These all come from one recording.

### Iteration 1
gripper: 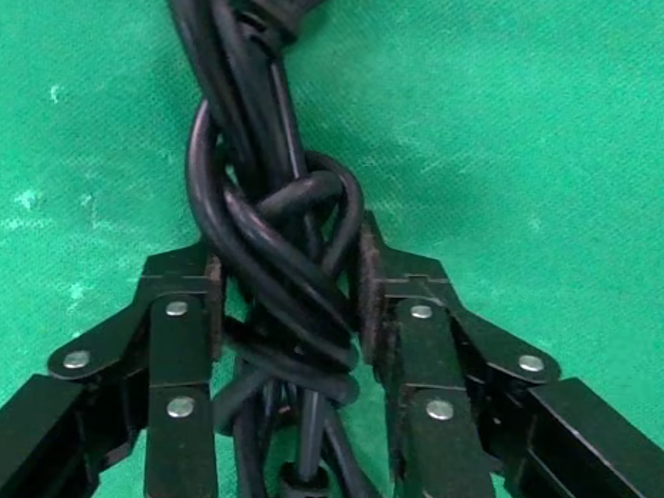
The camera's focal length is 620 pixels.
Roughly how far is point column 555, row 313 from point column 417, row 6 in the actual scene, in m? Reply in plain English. The 3D distance between point column 555, row 313 and point column 417, row 6 comes to 0.099 m.
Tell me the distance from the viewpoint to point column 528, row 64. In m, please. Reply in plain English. Measured from the camera, point column 528, row 64 is 0.176 m away.
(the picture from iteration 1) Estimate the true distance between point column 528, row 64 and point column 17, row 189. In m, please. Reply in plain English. In the real scene, point column 528, row 64 and point column 17, row 189 are separated by 0.143 m, point to point.
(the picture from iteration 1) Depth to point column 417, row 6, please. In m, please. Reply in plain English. Point column 417, row 6 appears at a camera distance of 0.167 m.

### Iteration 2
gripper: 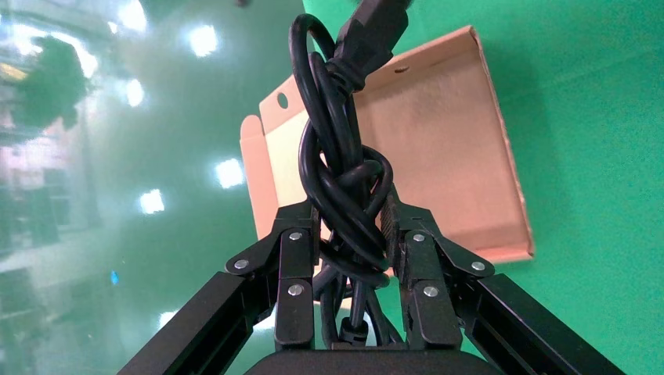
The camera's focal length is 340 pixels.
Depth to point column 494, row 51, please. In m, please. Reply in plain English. Point column 494, row 51 lies at roughly 0.330 m from the camera.
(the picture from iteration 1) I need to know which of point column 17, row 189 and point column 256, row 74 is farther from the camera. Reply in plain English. Of point column 17, row 189 and point column 256, row 74, the more remote from the camera is point column 17, row 189.
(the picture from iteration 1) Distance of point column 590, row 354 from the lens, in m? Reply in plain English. The camera depth at point column 590, row 354 is 0.201 m.
